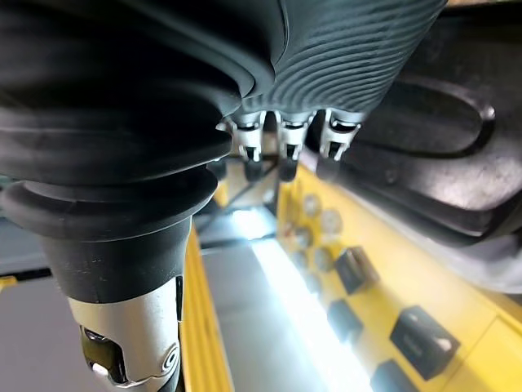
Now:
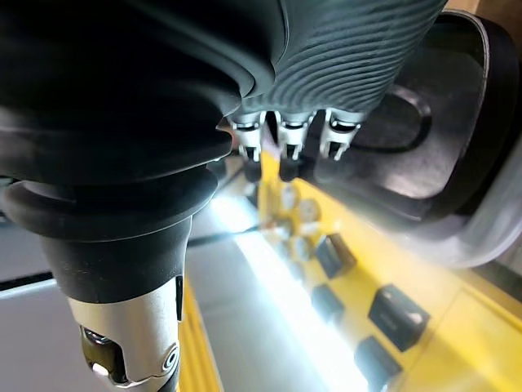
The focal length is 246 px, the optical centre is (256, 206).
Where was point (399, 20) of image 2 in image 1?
on the gripper
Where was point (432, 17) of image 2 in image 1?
on the gripper
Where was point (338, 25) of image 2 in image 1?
on the gripper
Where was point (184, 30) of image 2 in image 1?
on the gripper
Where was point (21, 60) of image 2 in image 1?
on the gripper
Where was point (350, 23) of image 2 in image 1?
on the gripper
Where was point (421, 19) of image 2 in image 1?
on the gripper
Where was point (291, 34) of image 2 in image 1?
on the gripper
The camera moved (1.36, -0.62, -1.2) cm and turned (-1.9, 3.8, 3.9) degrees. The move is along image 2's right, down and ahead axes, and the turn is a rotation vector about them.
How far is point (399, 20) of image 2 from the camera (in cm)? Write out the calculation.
Same point in image 1: it moves with the camera, so can't triangulate
Estimated depth ≈ 6.4 cm
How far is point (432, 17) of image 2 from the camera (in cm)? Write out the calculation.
Same point in image 1: it moves with the camera, so can't triangulate
Estimated depth ≈ 6.9 cm
